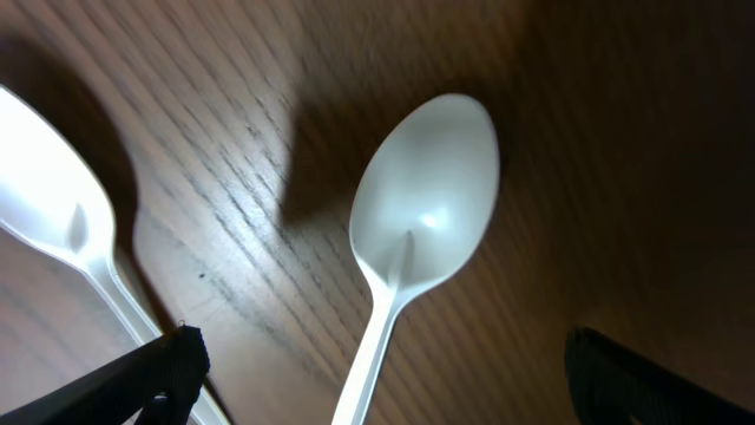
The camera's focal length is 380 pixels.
how far left-right is the white utensil handle located at (358, 390) relative to the hand
I need it in inches. Digits only. Positive means right.
Answer: -0.3
What distance is the white spoon located at (56, 211) from the camera at in inches? Digits only.
Answer: 4.7
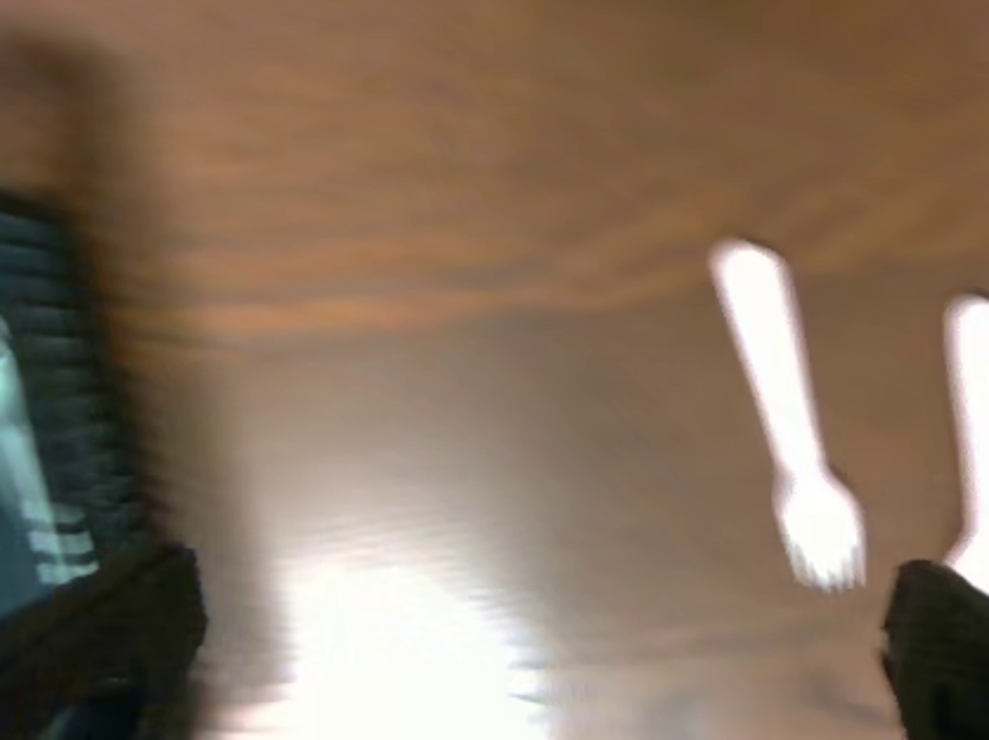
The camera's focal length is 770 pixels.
how far left-right is the white plastic fork located at (819, 521) relative to the hand
I need it in inches. Digits only. Positive means right.
Answer: +5.0
What distance is the white plastic fork located at (819, 521) from the camera at in inches? Digits only.
Answer: 13.7
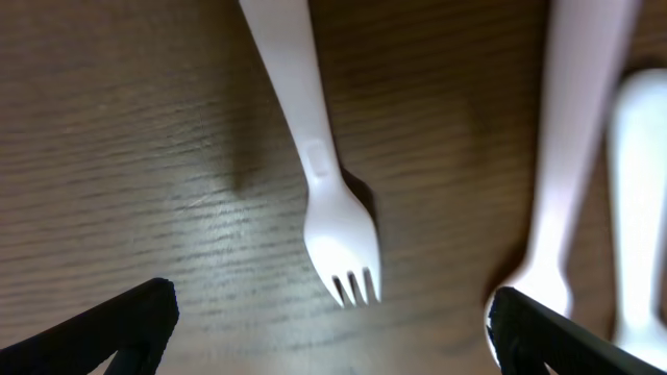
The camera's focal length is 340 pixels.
how far left-right is the white utensil handle located at (276, 17) relative to the hand
I need it in inches. Digits only. Count right as positive.
Answer: -0.7
What distance is the white utensil handle located at (276, 17) from the camera at in inches? Digits only.
Answer: 4.2
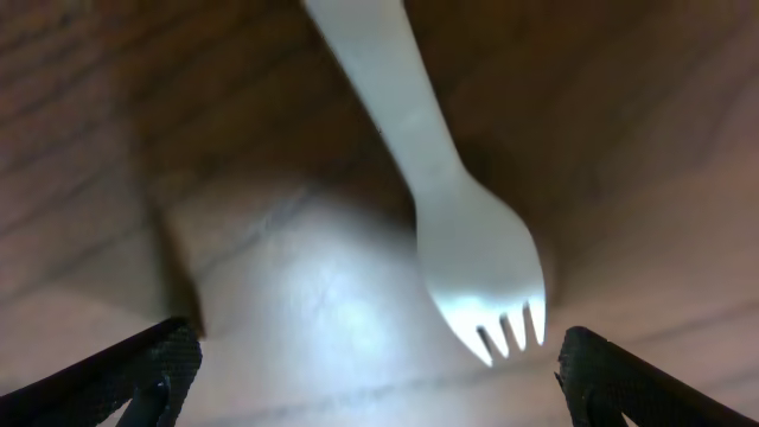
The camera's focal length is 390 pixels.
how far left-right is the white plastic fork relative to the hand
I need it in inches. Digits only. Use signs: + is right.
Answer: +1.0
What distance is the white utensil handle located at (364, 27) from the camera at in inches? Digits only.
Answer: 3.0
